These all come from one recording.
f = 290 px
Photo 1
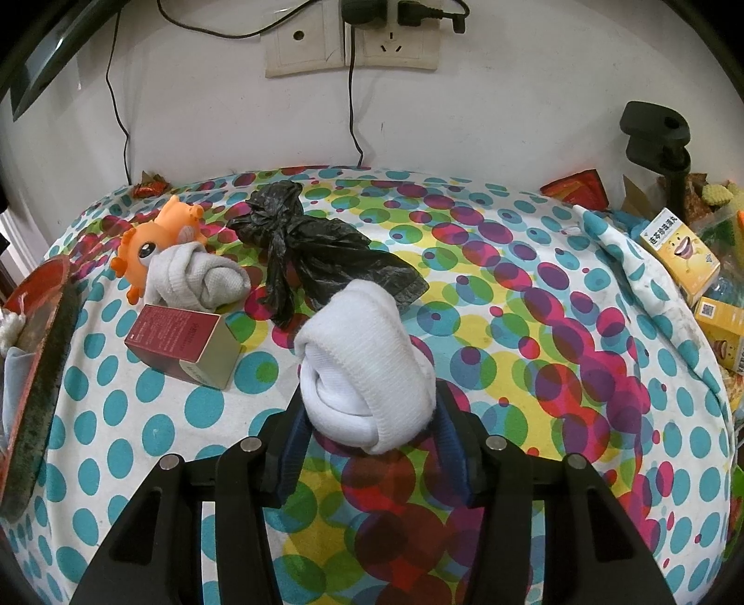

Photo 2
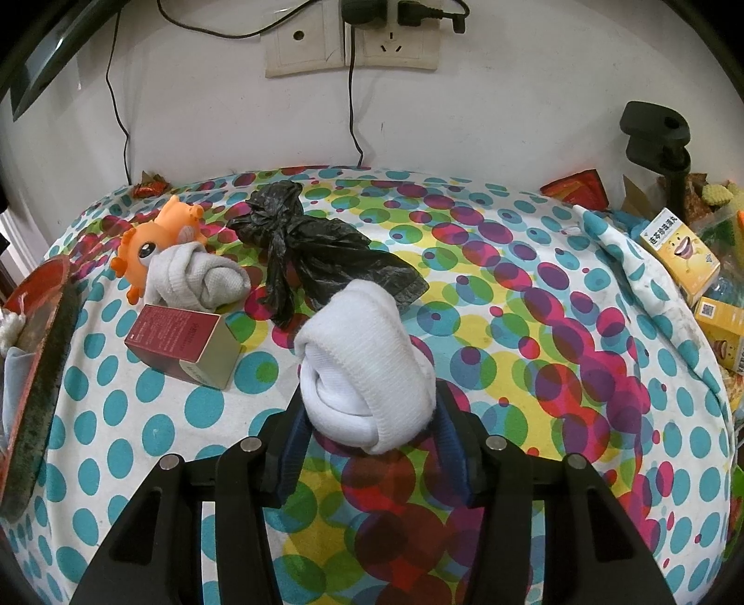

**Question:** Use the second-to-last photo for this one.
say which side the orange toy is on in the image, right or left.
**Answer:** Left

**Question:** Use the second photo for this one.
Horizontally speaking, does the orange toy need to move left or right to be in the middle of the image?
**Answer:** Right

